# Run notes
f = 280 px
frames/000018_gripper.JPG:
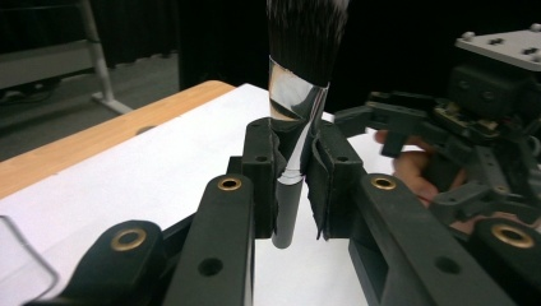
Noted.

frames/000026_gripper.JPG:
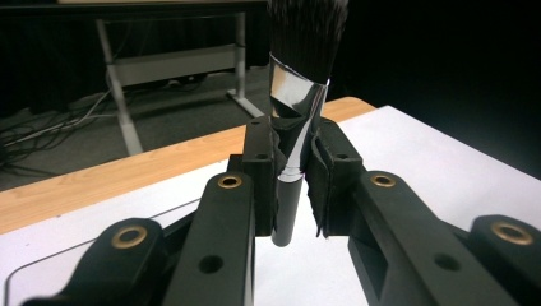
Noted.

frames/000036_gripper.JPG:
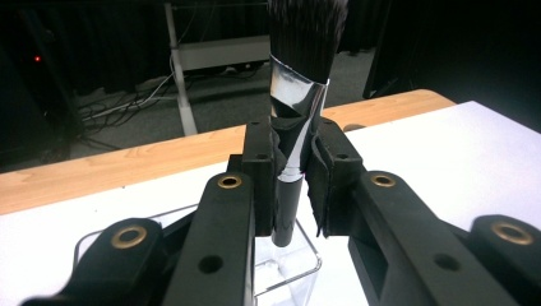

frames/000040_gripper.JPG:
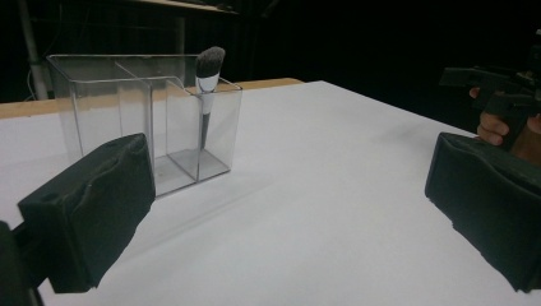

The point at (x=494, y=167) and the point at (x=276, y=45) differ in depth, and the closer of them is the point at (x=494, y=167).
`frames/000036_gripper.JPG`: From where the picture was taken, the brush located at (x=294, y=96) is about 8.6 centimetres away.
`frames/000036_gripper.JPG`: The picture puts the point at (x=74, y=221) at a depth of 28.0 centimetres.
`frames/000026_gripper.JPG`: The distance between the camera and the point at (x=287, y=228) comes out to 12.5 centimetres.
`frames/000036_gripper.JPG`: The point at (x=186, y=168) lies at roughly 37.1 centimetres from the camera.
